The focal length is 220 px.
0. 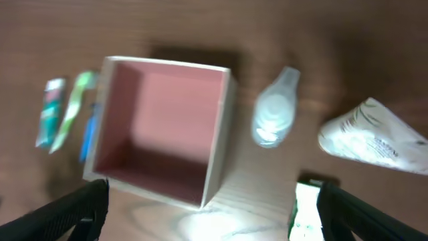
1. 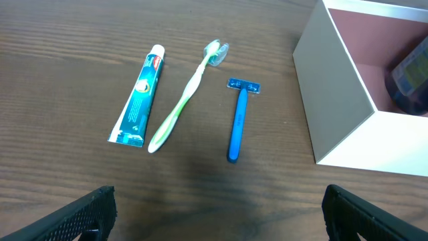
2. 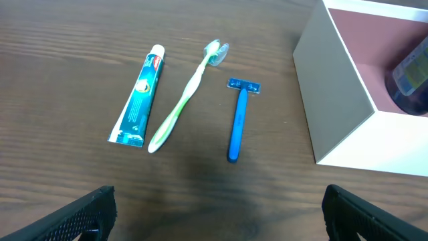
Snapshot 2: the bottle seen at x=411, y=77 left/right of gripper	Right
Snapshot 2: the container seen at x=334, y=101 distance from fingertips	17.1cm
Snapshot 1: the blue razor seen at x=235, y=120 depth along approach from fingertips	14.8cm
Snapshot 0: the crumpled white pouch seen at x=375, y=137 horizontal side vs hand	Right
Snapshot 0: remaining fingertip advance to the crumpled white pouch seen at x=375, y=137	7.4cm
